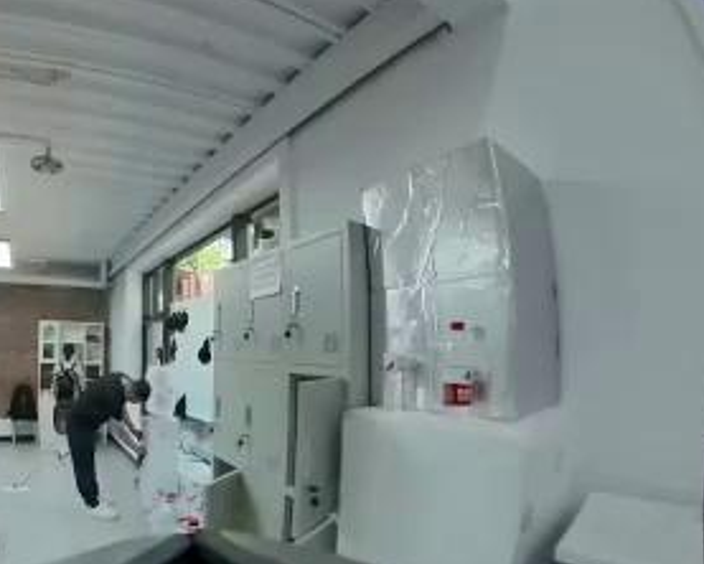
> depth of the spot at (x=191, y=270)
I'd estimate 3.73 m.
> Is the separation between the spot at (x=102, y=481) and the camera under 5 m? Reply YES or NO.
YES
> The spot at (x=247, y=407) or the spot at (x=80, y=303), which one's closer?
The spot at (x=247, y=407), it seems.
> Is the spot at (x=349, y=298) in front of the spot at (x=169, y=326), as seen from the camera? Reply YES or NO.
YES
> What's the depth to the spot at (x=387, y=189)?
About 1.22 m.
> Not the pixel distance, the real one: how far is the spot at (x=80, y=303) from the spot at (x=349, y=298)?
4.72 m
